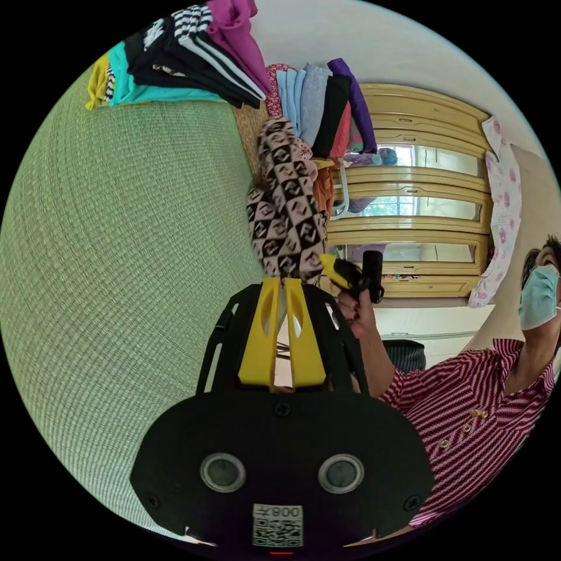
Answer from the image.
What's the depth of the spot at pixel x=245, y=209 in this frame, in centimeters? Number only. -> 43.6
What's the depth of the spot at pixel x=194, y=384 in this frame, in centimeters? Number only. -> 27.5
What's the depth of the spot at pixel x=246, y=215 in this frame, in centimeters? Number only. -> 44.9
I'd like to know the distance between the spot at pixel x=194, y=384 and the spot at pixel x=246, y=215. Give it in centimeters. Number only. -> 45.3
